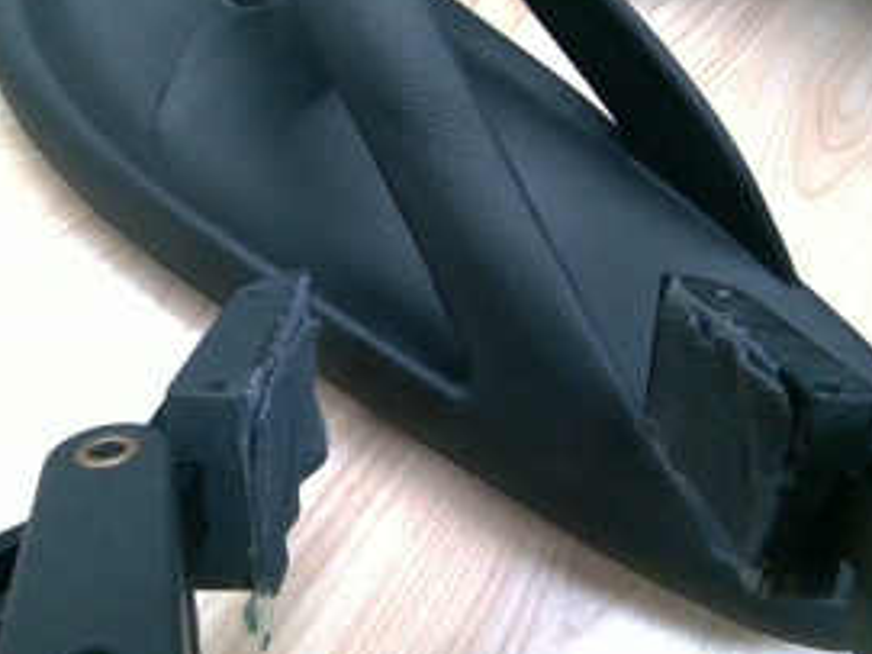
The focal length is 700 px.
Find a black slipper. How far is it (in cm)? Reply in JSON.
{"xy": [294, 120], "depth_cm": 17.2}
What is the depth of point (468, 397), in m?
0.143
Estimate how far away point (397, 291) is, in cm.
14.9
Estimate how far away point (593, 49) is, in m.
0.176
